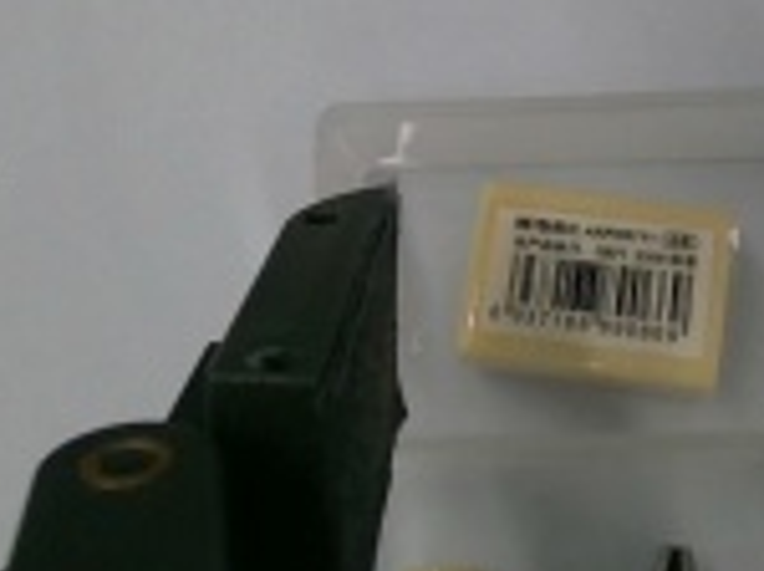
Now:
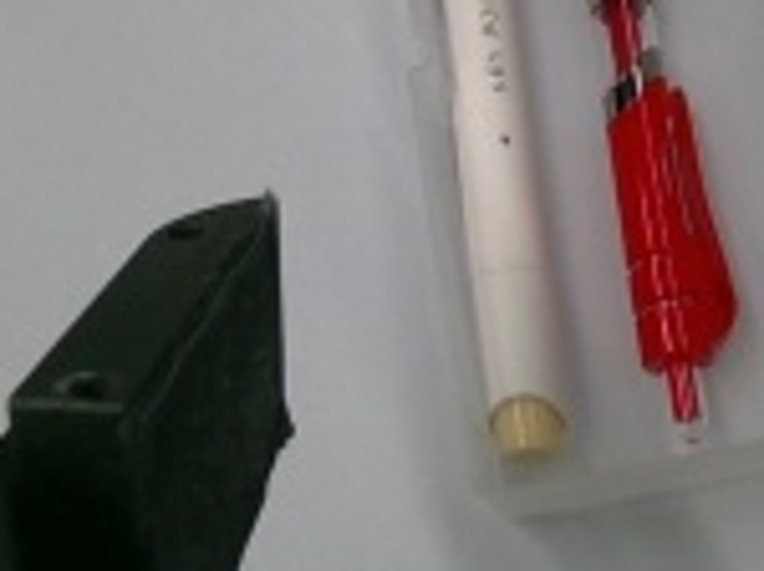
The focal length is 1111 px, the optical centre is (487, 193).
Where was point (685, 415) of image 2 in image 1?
out of view
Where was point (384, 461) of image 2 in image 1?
out of view
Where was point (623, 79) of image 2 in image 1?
out of view
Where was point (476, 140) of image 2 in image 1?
out of view
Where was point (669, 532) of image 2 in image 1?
out of view
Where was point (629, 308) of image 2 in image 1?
out of view
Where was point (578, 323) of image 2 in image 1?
out of view
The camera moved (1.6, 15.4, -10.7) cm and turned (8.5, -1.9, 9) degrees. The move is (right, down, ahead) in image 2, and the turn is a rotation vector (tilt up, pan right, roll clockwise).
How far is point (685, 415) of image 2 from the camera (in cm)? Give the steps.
Same point in image 1: out of view, so can't triangulate
Estimated depth ≈ 16.7 cm
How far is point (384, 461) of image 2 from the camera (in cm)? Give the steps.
Same point in image 1: out of view, so can't triangulate
Estimated depth ≈ 17.8 cm
